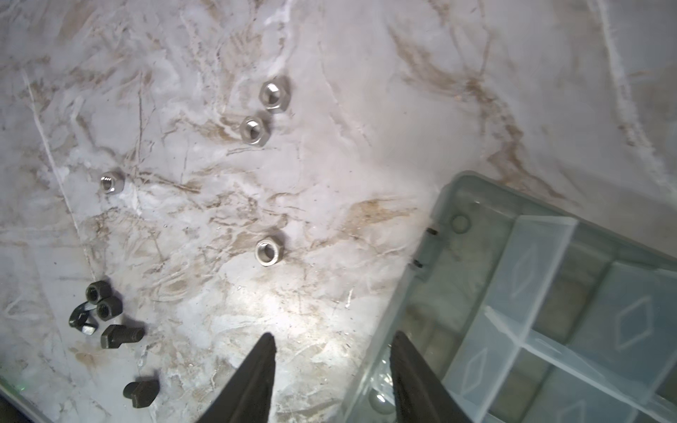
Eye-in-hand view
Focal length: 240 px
How far off are the gripper fingertips from the winged nut @ x=82, y=320?
Answer: The separation between the fingertips and the winged nut @ x=82, y=320 measures 34.1 centimetres.
